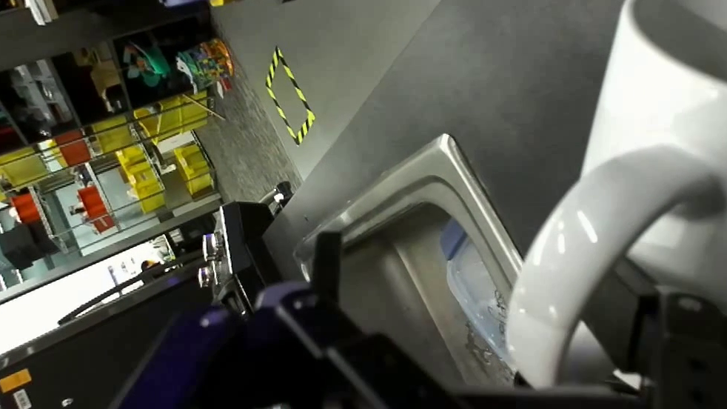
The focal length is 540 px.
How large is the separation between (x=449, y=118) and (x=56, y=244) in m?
5.96

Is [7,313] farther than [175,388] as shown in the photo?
Yes

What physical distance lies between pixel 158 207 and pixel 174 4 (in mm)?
5585

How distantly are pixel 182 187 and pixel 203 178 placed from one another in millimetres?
273

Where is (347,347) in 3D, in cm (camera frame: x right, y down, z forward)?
(-0.3, 2.5, 9.6)

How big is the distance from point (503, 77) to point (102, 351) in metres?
2.30

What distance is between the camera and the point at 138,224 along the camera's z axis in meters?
5.69

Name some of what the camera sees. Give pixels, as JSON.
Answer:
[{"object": "mug", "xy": [717, 105]}]

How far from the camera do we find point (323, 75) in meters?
2.57

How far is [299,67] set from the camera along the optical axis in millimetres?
2778

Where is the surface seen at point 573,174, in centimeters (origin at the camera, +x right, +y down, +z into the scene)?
(11.1, -1.6, 28.8)

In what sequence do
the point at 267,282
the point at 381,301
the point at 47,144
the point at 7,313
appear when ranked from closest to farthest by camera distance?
the point at 381,301 < the point at 267,282 < the point at 47,144 < the point at 7,313

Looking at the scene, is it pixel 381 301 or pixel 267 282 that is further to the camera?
pixel 267 282

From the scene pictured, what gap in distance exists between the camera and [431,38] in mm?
339

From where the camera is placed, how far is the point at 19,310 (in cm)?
526.5

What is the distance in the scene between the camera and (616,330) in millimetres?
137

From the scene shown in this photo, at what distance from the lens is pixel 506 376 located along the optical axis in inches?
27.38

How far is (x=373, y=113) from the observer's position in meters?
0.45
